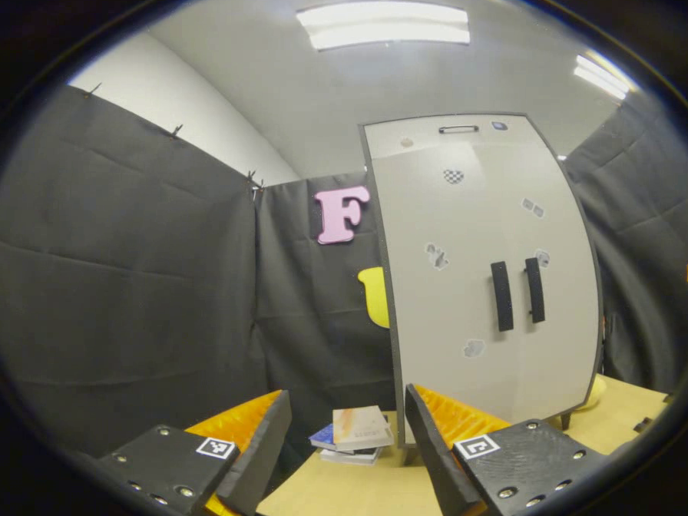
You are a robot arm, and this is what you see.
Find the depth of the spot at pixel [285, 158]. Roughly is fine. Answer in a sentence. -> The z-distance from the camera to the spot at pixel [285, 158] is 3.0 metres.
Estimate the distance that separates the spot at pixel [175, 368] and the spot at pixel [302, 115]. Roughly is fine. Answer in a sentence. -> The distance from the spot at pixel [175, 368] to the spot at pixel [302, 115] is 2.7 metres.
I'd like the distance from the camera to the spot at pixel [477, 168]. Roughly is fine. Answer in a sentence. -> The distance from the camera to the spot at pixel [477, 168] comes out to 0.5 metres.
